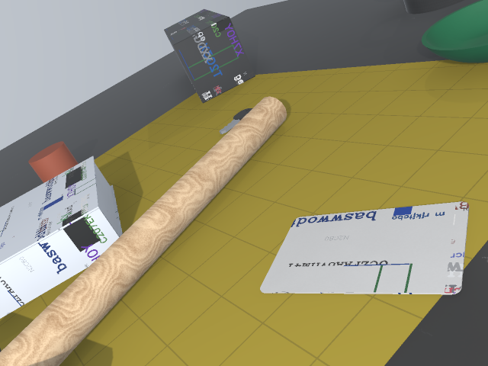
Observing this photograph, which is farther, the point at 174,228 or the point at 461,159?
the point at 174,228

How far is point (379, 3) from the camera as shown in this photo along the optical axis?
57.3 centimetres

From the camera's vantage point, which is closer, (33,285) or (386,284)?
(386,284)

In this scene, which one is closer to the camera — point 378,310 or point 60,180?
point 378,310

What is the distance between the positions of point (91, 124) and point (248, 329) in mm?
577

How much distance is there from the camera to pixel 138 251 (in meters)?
0.26

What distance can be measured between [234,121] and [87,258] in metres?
0.18

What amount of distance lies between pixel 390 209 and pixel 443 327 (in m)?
0.07

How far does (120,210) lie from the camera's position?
0.37 meters

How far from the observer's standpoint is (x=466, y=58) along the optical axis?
300 millimetres

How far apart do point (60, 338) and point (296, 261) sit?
119mm

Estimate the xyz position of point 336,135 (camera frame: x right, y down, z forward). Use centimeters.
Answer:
(6.3, -3.2, 31.8)

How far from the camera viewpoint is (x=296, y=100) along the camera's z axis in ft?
1.34

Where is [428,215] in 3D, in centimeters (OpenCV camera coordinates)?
(8.2, 1.4, 20.9)

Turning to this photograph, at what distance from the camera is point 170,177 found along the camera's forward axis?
385mm

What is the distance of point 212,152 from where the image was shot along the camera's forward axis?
0.32 meters

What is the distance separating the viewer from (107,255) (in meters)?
0.26
